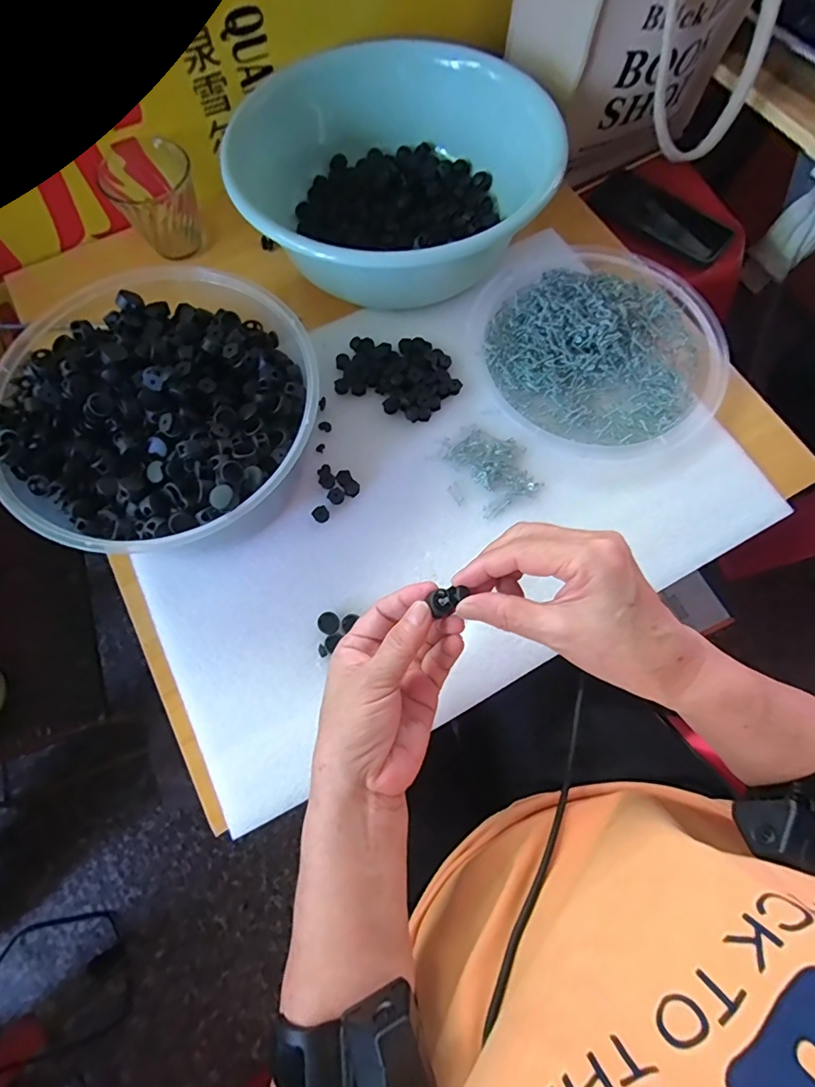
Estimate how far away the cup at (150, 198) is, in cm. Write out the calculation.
Endpoints: (163, 138), (163, 258)
Physical size ≈ 12.9 cm
Size in pixels = 258 − 138 = 120 px
Focal length ≈ 480 px
Distance from the camera = focal length × physical size ÷ size in pixels = 480 × 12.9 ÷ 120 = 51.6 cm
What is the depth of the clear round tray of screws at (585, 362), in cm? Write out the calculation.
Endpoints: (478, 347), (728, 347)
Physical size ≈ 24.6 cm
Size in pixels = 728 − 478 = 250 px
Distance from the camera = focal length × physical size ÷ size in pixels = 480 × 24.6 ÷ 250 = 47.2 cm
